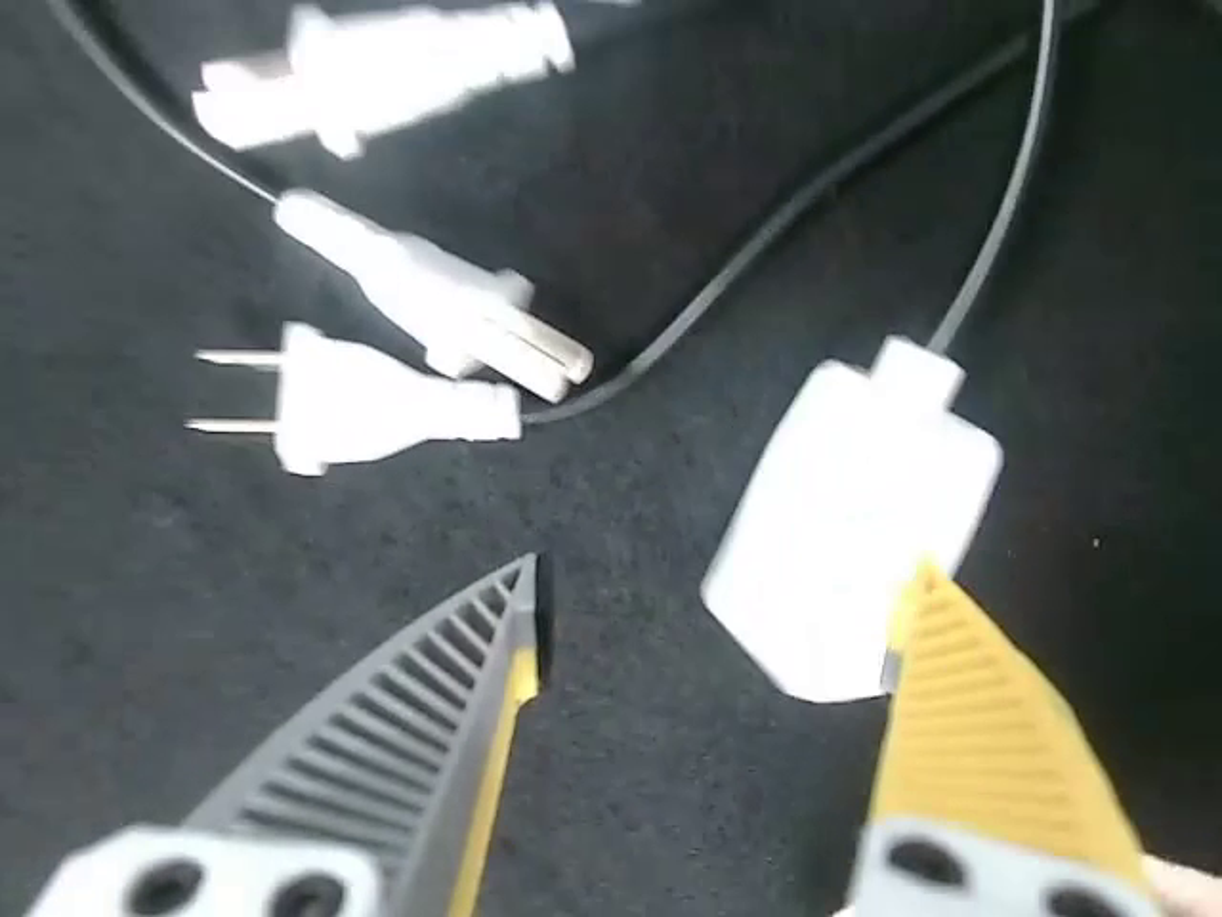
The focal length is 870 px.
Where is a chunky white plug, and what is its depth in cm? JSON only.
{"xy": [350, 402], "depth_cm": 14.9}
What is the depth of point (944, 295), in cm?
14.6
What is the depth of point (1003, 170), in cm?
13.9
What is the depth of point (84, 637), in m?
0.182
